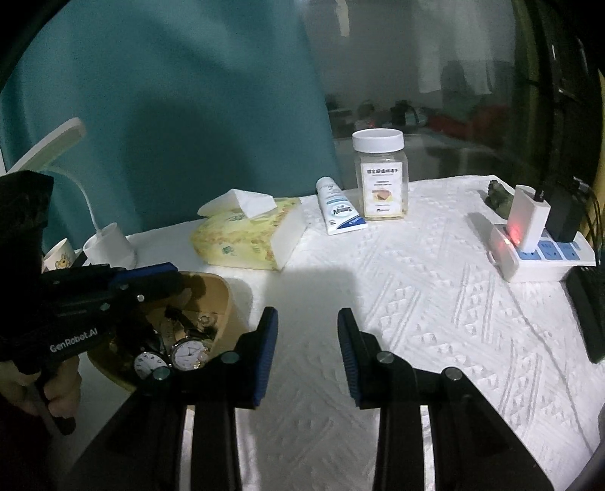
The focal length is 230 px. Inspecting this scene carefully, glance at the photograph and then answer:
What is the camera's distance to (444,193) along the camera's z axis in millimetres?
325

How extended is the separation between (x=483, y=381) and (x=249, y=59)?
0.397 m

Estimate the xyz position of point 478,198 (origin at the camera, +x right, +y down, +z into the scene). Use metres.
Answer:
(0.284, -0.088, 0.294)

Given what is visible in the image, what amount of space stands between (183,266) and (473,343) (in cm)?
36.0

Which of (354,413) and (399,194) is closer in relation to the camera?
(354,413)

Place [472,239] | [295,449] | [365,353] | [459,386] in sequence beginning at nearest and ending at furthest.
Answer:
[459,386]
[365,353]
[295,449]
[472,239]

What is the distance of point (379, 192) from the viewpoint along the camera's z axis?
10.56 inches

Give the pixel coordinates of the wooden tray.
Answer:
(227,298)

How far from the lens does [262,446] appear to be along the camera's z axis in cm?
11.7

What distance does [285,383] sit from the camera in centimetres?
15.7

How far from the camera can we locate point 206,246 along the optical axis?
261 millimetres

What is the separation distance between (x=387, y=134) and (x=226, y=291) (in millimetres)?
244

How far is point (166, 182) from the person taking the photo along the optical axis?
0.345 meters

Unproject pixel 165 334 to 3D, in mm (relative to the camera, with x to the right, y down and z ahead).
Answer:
(-140, 81, 190)

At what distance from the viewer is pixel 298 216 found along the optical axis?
0.287 metres

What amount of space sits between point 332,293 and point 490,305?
15.9cm

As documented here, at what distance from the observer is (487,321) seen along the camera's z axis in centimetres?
15.1

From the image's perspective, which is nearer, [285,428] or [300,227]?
[285,428]
